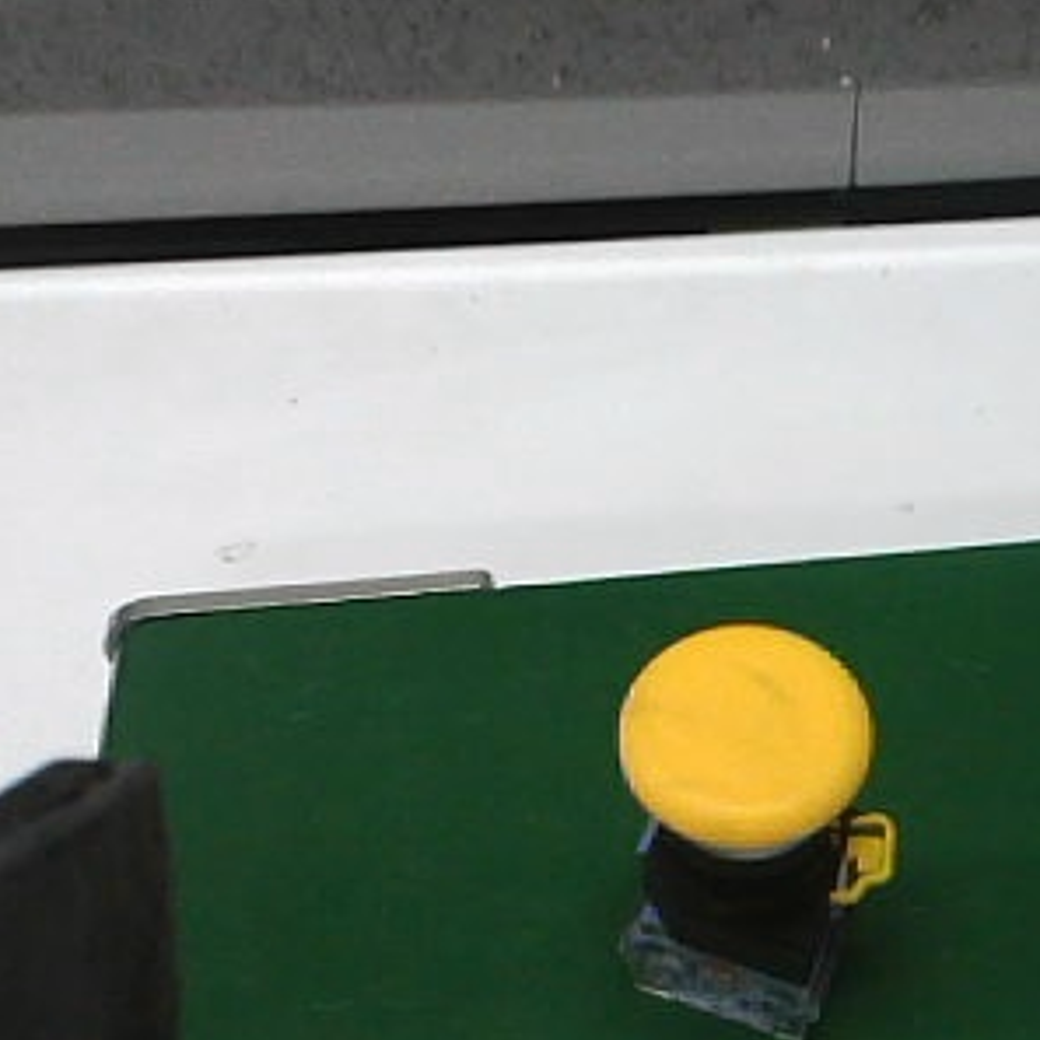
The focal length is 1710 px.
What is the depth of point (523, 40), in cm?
48.5
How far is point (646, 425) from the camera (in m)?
0.49
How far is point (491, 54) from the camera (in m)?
0.49
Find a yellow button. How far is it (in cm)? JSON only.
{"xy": [747, 726], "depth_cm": 24.9}
